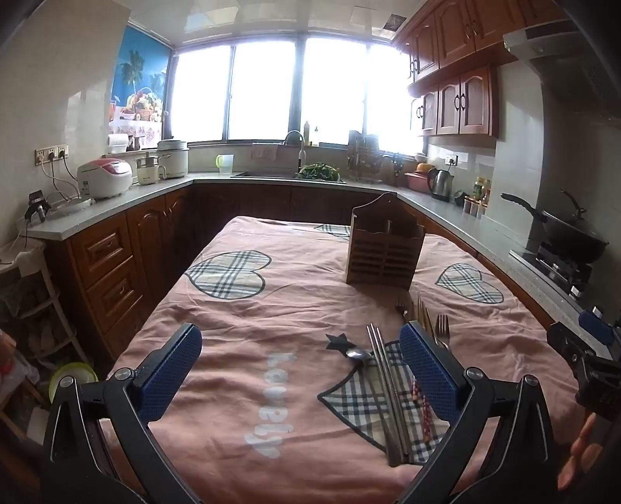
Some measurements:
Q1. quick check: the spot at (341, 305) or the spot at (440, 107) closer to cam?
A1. The spot at (341, 305).

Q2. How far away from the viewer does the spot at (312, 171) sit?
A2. 5.6 ft.

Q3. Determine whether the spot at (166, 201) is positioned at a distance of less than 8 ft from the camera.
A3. Yes.

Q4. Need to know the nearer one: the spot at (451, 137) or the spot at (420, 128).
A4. The spot at (451, 137).

